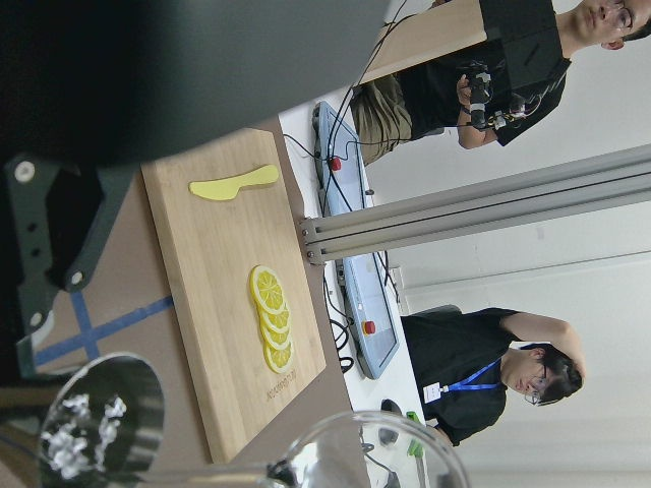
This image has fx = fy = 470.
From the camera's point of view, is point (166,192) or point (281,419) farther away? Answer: point (281,419)
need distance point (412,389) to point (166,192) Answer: ~1136 mm
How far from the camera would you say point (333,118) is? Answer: ~1111 mm
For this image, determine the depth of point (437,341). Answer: ~1711 mm
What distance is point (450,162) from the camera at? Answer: ~2447 mm
